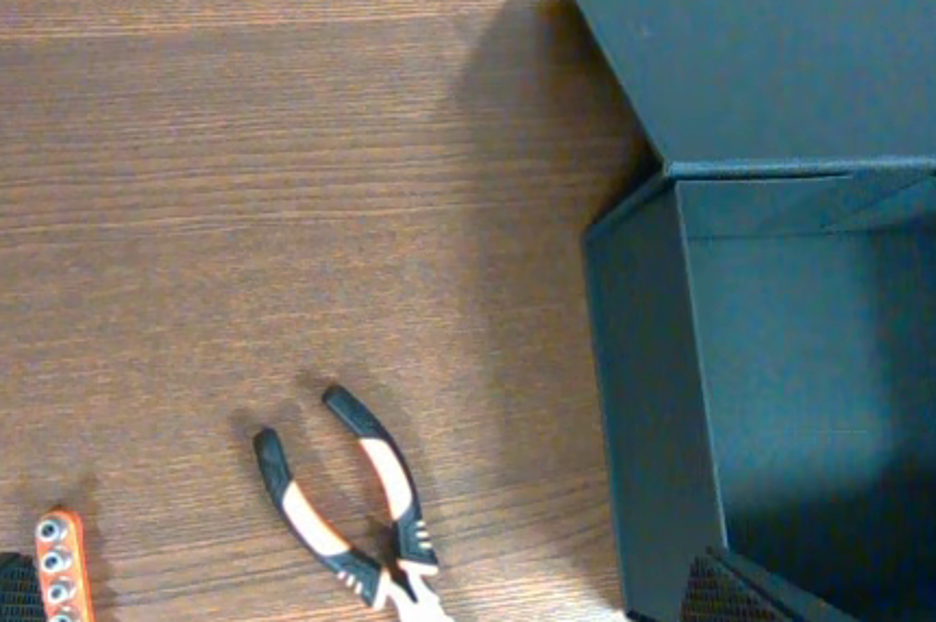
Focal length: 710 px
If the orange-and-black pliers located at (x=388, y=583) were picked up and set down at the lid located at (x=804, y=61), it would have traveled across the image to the right.
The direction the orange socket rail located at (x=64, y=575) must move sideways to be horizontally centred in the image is right.
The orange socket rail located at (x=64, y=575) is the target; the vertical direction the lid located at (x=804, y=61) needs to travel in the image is down.
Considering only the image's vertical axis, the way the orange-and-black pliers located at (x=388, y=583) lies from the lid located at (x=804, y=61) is down.
